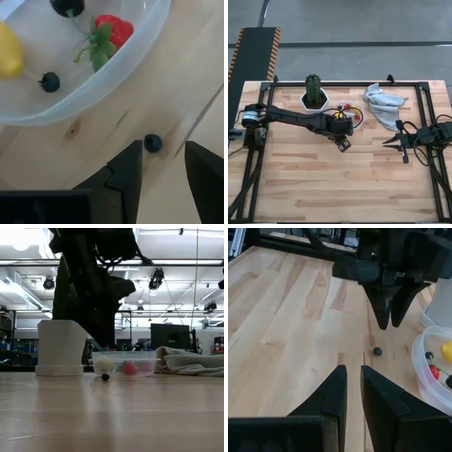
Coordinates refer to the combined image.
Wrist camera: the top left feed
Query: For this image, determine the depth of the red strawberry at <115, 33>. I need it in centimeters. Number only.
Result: 16.3
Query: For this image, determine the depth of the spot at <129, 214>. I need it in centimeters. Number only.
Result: 6.9
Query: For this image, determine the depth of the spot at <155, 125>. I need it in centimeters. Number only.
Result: 19.6
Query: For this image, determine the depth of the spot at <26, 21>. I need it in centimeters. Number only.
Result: 20.4
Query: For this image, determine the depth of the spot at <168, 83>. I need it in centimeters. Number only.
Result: 19.3
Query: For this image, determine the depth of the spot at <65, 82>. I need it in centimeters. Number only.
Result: 19.5
